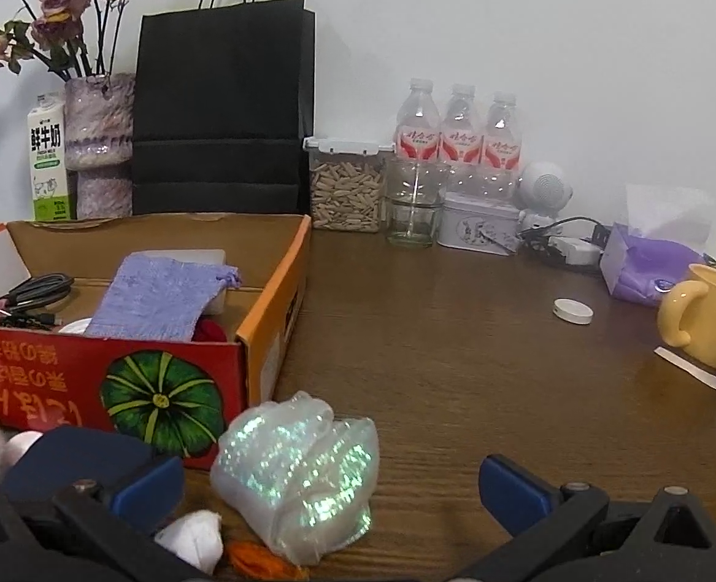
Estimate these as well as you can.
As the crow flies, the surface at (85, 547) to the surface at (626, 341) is 0.43 metres.
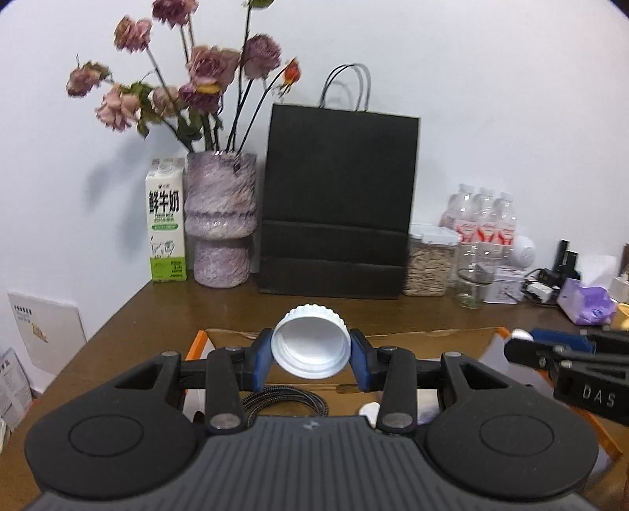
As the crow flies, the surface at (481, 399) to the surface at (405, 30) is 0.69 metres.
